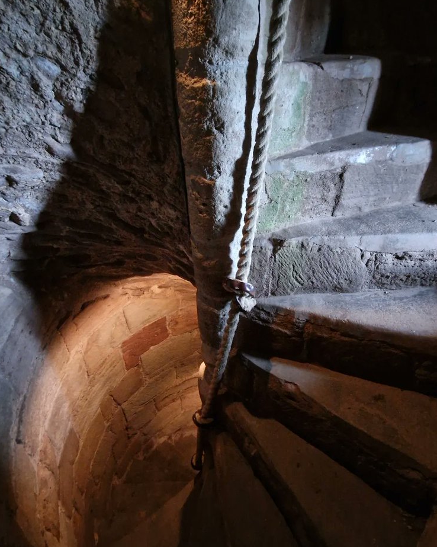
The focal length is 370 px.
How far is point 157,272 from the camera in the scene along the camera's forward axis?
82.4 inches

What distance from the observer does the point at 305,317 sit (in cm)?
123

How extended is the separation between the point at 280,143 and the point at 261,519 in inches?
51.2

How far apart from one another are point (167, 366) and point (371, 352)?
2.16 m

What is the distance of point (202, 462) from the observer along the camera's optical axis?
6.23 feet

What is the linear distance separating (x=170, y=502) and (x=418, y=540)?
1.37 m

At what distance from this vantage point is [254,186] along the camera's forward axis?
955 millimetres

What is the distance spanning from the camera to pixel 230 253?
1138 mm

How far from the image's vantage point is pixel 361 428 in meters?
1.06

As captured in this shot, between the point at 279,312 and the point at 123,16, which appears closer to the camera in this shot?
the point at 123,16

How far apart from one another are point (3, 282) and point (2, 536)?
783 millimetres

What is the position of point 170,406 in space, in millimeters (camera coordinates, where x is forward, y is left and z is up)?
(3347, 431, -1207)

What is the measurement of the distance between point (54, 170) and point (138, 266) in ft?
2.76

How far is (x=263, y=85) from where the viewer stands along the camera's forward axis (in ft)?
2.78

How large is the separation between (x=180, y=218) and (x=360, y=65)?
87cm

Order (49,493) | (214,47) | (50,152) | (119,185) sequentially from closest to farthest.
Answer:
(214,47) < (50,152) < (119,185) < (49,493)

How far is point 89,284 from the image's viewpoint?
1915 mm

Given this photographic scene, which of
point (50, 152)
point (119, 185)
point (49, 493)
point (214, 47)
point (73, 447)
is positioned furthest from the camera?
point (73, 447)

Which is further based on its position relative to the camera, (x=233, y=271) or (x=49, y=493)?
(x=49, y=493)

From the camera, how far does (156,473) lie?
9.83 feet

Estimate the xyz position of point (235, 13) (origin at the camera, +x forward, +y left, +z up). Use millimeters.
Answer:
(788, -38, 563)

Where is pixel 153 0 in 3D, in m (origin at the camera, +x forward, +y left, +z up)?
(0.85, 0.15, 0.63)
